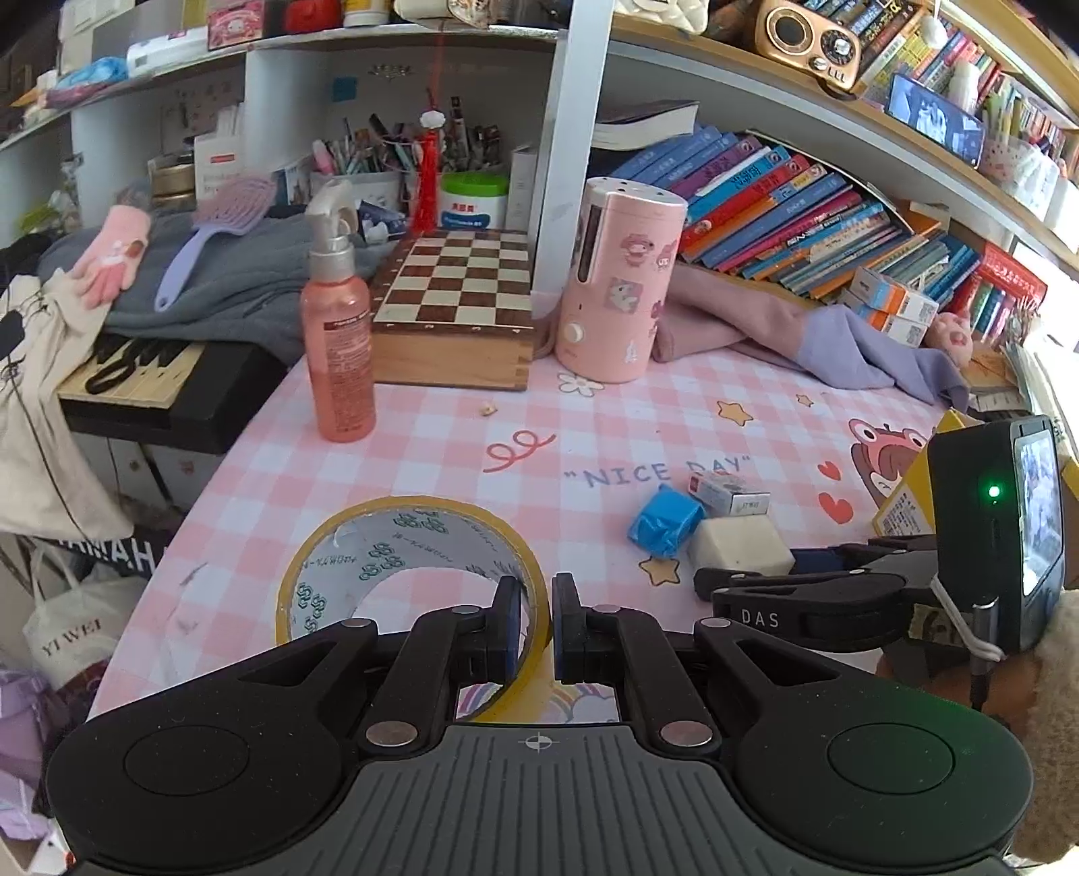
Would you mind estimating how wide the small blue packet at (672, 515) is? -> 3.2 centimetres
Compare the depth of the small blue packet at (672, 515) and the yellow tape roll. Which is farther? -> the small blue packet
